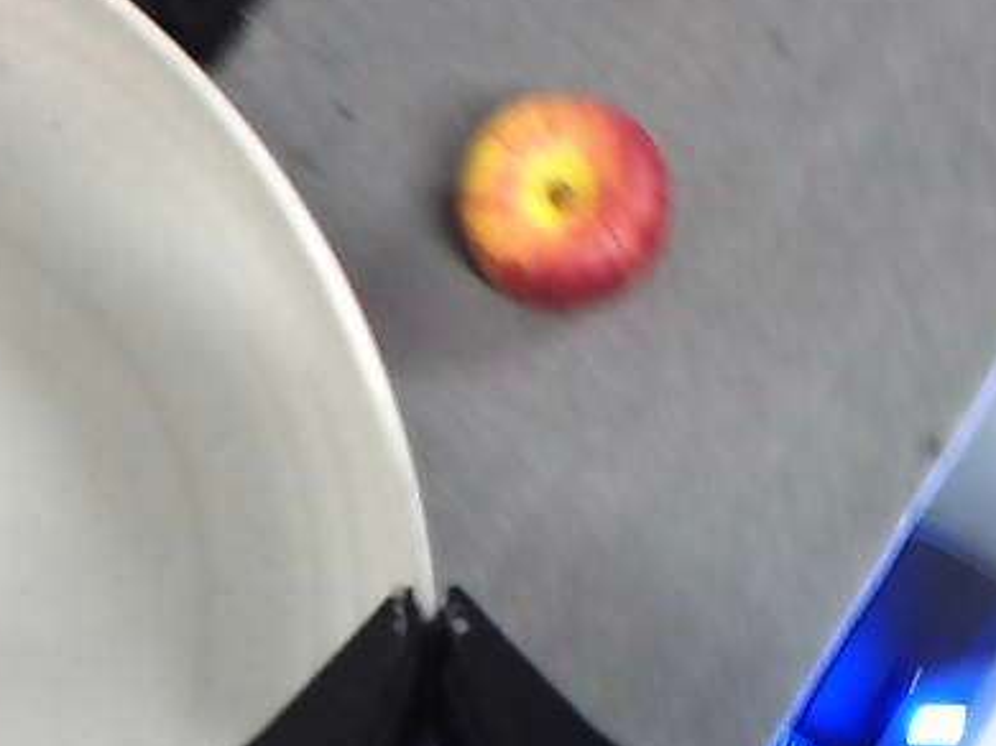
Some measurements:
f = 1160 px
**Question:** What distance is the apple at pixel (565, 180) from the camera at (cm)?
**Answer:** The depth is 41.3 centimetres.

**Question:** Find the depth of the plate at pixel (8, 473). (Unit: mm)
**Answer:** It's 182 millimetres away.

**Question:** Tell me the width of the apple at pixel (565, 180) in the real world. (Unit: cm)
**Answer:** Approximately 7.6 centimetres.

